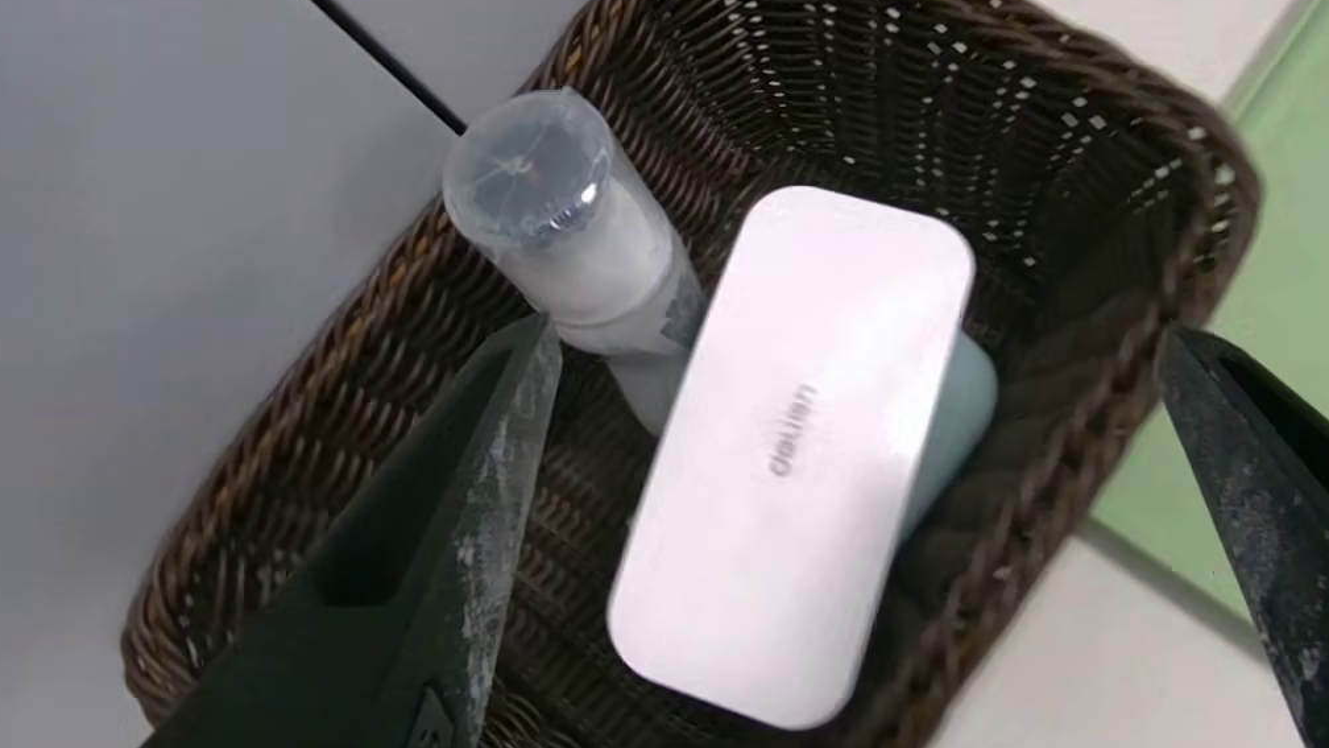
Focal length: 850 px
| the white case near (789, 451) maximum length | 13.2 cm |
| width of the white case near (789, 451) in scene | 6.2 cm |
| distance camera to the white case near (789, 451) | 21.0 cm |
